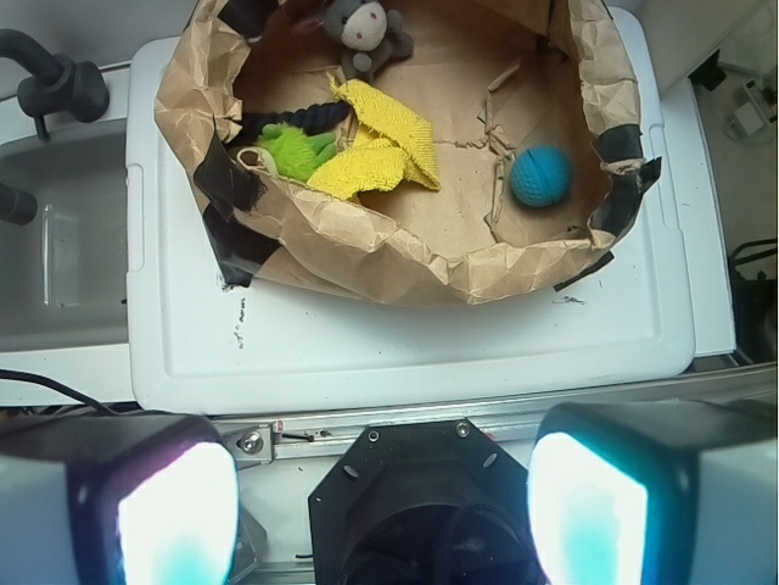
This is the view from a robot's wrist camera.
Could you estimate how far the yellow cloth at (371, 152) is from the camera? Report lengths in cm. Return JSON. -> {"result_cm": 26.2}
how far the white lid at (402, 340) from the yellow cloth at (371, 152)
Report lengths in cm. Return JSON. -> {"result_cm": 13.0}
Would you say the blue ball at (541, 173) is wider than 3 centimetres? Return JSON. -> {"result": true}
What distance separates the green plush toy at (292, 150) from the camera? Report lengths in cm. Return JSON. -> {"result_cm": 27.1}
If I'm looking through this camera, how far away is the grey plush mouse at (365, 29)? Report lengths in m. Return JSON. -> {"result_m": 0.259}
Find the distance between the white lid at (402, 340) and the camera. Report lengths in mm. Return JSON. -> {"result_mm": 289}
